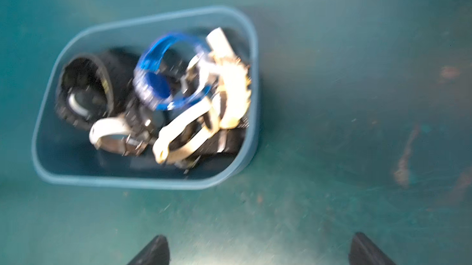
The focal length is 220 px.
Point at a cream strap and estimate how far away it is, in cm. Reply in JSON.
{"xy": [171, 131], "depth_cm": 21.0}
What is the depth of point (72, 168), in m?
0.24
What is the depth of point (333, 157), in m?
0.22
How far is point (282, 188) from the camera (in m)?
0.22
